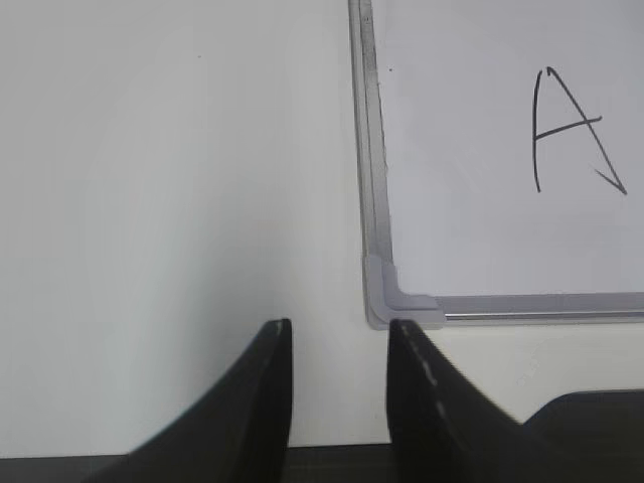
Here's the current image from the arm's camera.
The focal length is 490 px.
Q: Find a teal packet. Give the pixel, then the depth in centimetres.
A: I can't answer that: there isn't a teal packet in the photo.
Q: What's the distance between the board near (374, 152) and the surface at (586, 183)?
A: 15.5 cm
